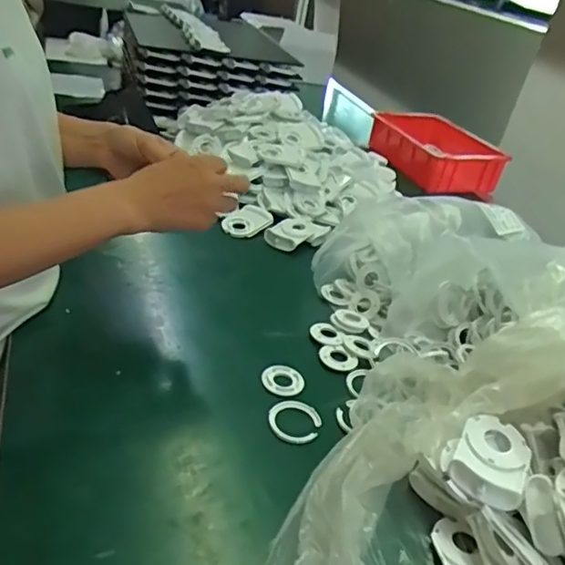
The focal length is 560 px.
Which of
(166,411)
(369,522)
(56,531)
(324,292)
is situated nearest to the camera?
(56,531)

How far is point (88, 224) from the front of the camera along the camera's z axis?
480 mm

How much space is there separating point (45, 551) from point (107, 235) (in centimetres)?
25.9

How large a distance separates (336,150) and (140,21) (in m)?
0.738

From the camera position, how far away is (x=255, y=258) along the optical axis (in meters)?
0.865

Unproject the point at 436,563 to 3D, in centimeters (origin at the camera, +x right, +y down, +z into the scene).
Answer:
(12.4, 22.7, 45.3)

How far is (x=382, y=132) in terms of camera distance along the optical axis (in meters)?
1.406

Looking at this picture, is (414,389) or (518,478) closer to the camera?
(518,478)

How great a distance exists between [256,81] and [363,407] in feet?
3.202

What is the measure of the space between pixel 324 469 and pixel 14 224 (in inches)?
12.49

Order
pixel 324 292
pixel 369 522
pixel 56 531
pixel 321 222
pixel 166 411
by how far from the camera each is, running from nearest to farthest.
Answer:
pixel 56 531 → pixel 369 522 → pixel 166 411 → pixel 324 292 → pixel 321 222

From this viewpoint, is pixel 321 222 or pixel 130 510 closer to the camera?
pixel 130 510

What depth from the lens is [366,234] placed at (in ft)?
2.420

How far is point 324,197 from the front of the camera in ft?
3.367

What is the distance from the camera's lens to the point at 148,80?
1.216 meters

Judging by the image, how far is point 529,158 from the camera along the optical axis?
1.905m

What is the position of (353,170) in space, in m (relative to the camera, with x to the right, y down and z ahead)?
(0.136, -0.214, 1.078)

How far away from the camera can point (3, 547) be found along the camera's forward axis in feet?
1.295

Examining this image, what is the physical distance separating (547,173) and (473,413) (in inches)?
66.20

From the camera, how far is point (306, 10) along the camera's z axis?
2.421 metres

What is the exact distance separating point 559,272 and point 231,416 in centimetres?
35.7

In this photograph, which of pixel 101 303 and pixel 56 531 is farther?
pixel 101 303

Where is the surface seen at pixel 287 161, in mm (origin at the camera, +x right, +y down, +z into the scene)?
(9, -216, 1006)
